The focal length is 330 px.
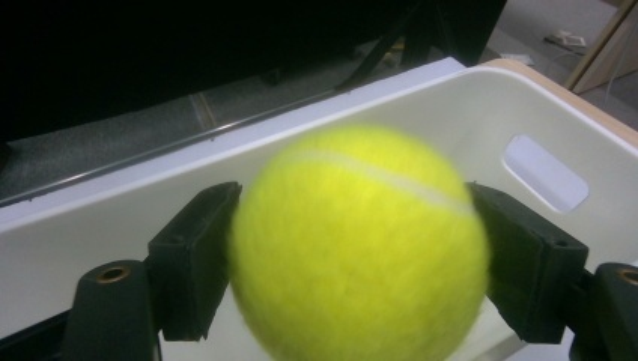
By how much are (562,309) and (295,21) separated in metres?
1.186

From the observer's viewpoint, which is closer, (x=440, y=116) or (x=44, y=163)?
(x=440, y=116)

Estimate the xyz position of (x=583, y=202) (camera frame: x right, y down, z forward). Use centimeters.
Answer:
(11.4, 1.0, 13.9)

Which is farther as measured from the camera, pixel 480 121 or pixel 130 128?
pixel 130 128

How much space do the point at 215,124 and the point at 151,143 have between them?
0.743ft

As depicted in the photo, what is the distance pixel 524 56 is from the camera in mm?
1542

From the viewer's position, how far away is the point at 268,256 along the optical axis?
0.068m

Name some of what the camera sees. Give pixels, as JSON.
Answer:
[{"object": "ball", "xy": [358, 241]}]

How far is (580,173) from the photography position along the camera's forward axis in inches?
5.46

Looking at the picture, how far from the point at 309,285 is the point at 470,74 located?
13.7 centimetres

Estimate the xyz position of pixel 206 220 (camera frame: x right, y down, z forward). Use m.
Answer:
(-0.025, 0.009, 0.072)

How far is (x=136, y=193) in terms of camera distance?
111mm

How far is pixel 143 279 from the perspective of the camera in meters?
0.060

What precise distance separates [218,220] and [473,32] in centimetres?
135.1

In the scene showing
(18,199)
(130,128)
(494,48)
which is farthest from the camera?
(494,48)

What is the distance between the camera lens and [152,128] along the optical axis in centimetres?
115.9

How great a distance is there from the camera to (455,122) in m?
0.178

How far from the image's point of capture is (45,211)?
0.335 ft
